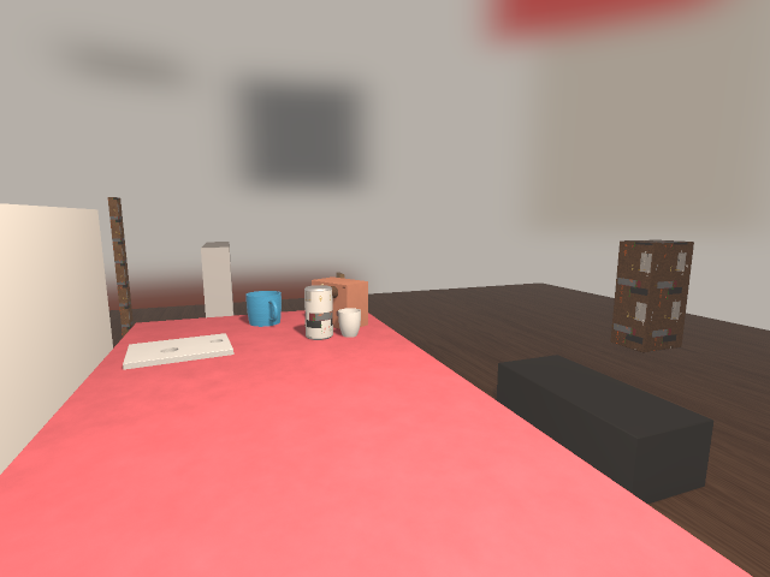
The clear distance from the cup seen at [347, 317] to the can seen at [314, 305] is 0.014 metres.
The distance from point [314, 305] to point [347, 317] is 0.082 metres.
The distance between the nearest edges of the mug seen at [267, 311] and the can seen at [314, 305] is 0.102 metres.
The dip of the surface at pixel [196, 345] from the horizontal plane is 0 degrees.
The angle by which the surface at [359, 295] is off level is 90 degrees.
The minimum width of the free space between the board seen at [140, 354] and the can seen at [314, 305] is 0.171 metres.
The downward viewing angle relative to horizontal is 10 degrees.
